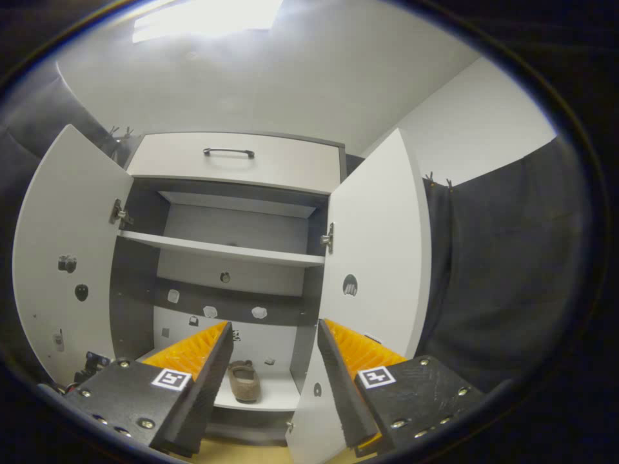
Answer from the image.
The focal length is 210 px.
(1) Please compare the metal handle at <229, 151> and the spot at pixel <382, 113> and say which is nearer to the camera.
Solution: The metal handle at <229, 151>.
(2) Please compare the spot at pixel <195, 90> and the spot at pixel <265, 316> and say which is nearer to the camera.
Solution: The spot at pixel <265, 316>.
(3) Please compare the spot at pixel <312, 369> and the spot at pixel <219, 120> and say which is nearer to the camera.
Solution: The spot at pixel <312, 369>.
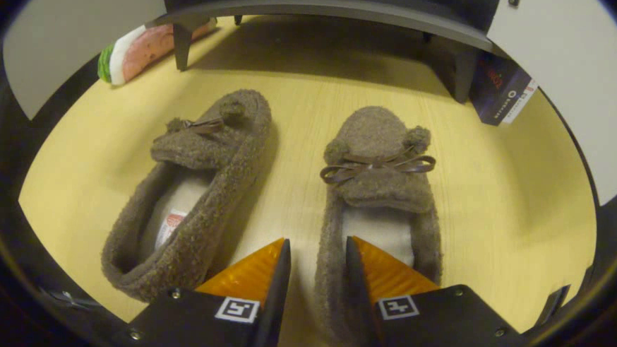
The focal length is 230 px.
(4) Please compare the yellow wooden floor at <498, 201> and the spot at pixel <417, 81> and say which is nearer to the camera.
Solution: The yellow wooden floor at <498, 201>.
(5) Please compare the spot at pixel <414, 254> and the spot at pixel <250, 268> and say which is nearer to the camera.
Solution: The spot at pixel <250, 268>.
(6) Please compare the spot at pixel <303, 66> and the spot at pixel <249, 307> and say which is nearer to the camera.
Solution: The spot at pixel <249, 307>.
